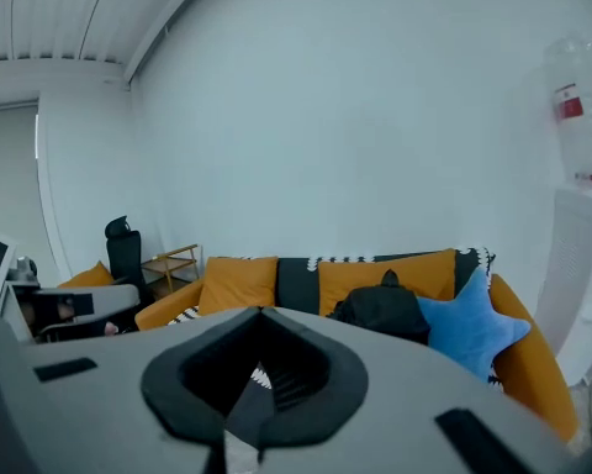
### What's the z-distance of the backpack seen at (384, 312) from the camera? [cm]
49.9

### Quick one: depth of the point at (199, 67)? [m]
0.838

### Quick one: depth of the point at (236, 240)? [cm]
111.8

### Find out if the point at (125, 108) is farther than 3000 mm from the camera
no

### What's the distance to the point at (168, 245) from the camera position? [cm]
155.0

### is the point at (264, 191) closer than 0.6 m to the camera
no

